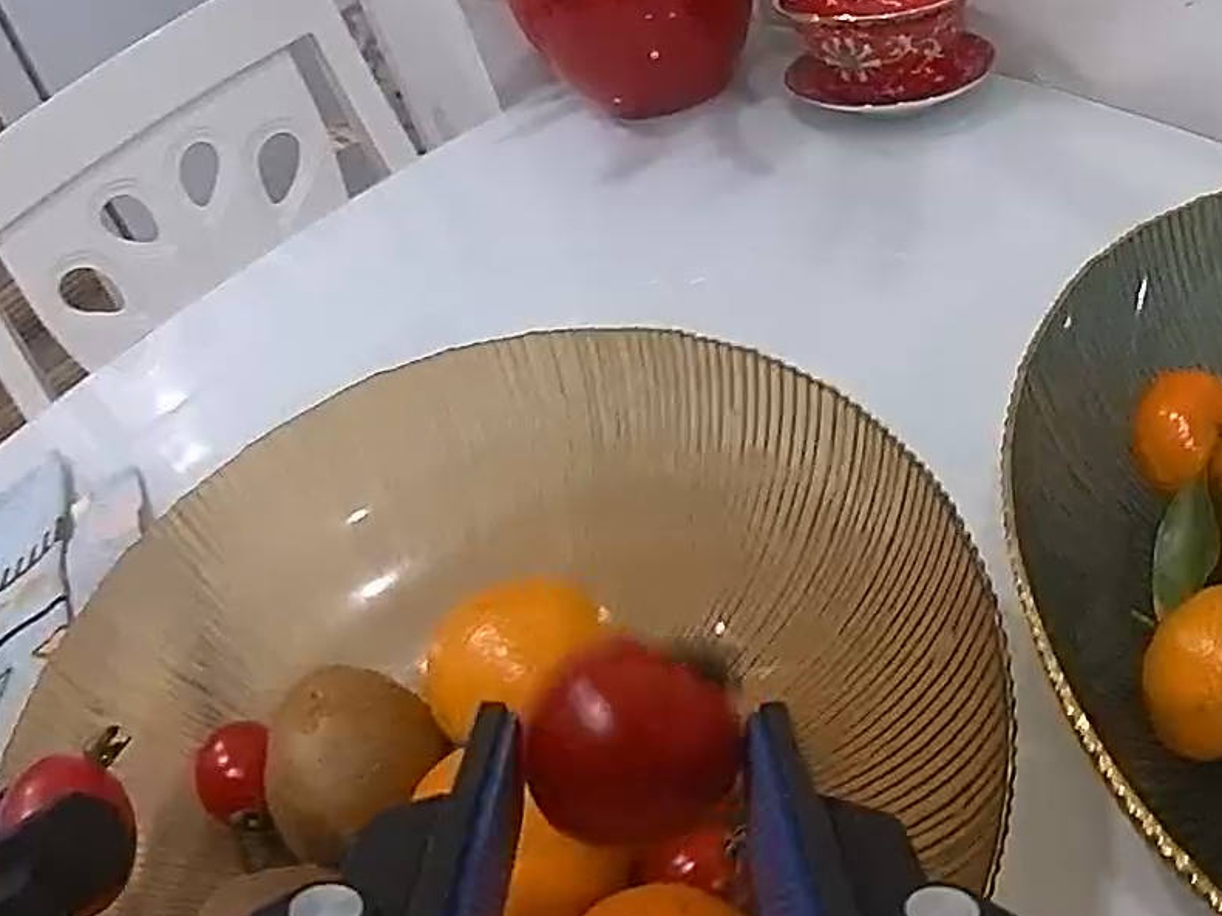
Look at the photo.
Question: the red fruit at column 635, row 742 how wide
Give it in m. Leave out the unit.
Answer: 0.027

Question: which is nearer, the red fruit at column 635, row 742 or the amber ribbed bowl at column 712, row 490
Answer: red fruit

